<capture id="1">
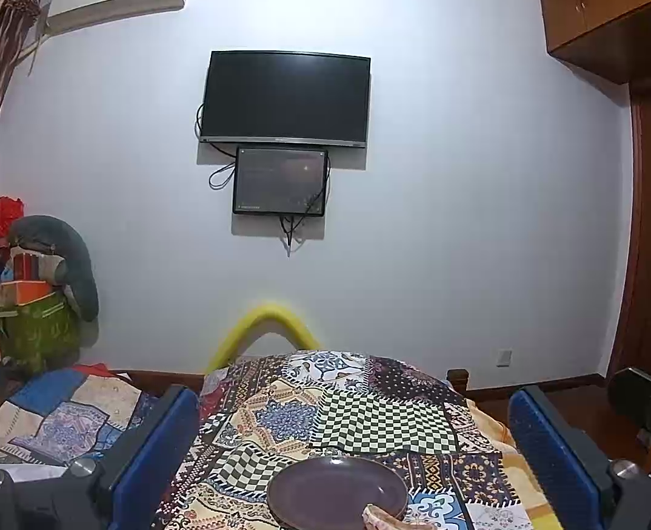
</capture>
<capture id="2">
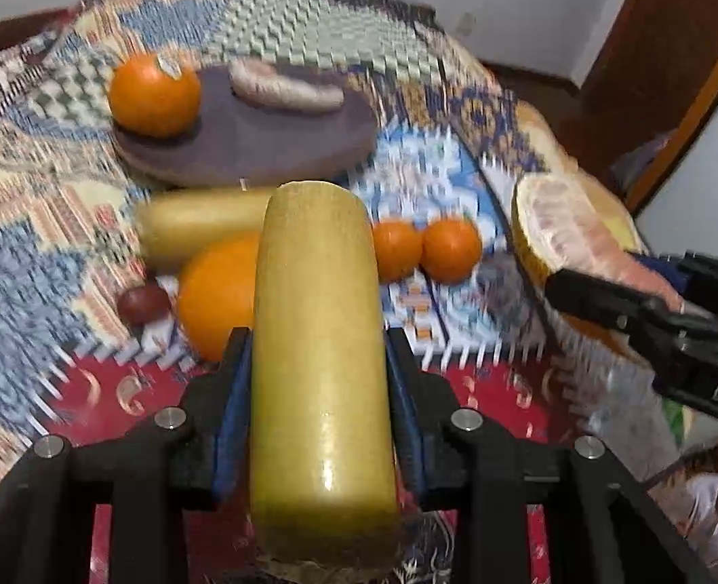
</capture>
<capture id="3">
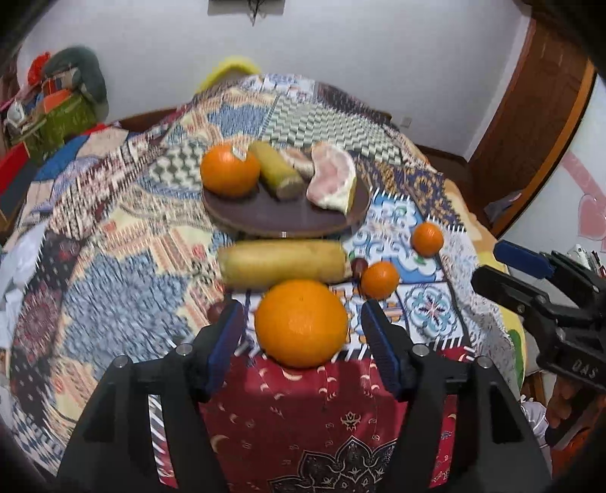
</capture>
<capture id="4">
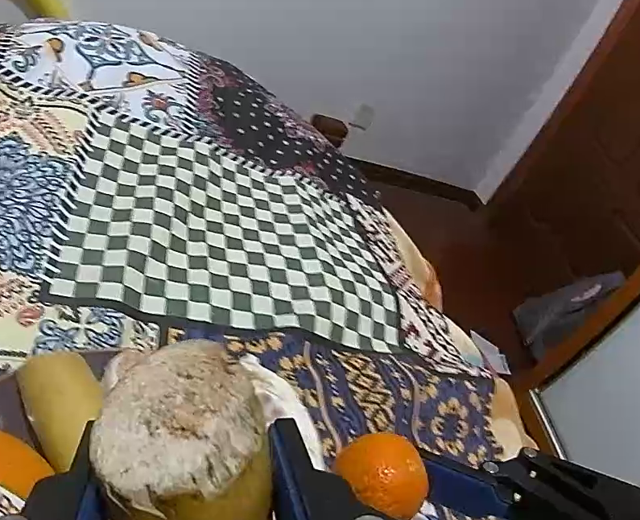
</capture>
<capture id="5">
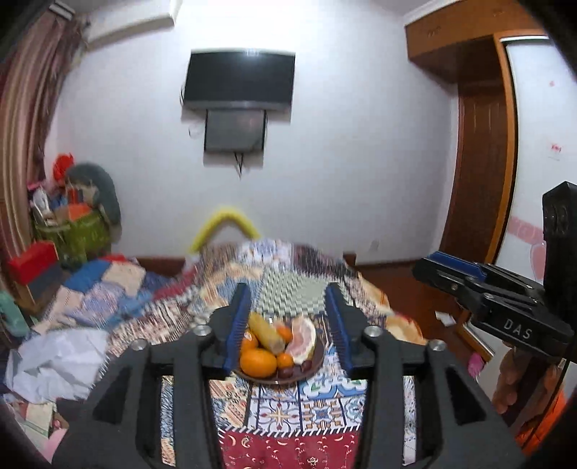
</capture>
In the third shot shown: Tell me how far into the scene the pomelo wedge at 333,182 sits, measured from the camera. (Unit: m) ~0.25 meters
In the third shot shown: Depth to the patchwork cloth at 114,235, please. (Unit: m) ~0.17 meters
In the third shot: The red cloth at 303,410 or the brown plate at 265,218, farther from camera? the brown plate
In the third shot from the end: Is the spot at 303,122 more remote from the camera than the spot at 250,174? yes
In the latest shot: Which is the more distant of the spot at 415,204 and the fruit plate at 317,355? the spot at 415,204
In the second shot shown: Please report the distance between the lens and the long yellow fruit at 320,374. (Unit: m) ~0.10 meters
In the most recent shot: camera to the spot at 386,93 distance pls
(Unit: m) ~1.43 meters
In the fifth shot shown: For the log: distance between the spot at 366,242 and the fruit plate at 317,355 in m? ~1.64 meters
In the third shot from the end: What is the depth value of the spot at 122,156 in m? ~0.26 meters
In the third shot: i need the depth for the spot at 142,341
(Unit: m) ~0.13 meters
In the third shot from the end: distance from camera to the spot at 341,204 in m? ~0.24 meters
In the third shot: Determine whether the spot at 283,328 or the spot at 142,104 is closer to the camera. the spot at 283,328
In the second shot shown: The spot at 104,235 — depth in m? ~0.19 meters
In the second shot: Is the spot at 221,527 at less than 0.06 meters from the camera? no
